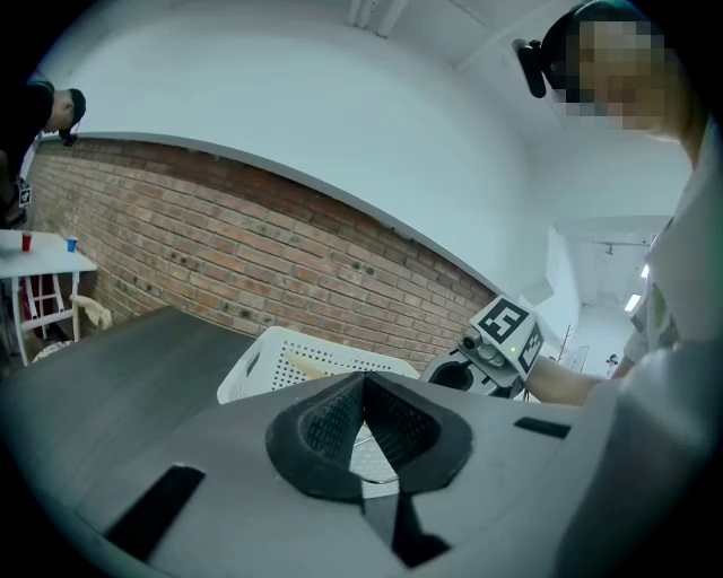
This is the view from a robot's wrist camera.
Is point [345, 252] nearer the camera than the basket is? No.
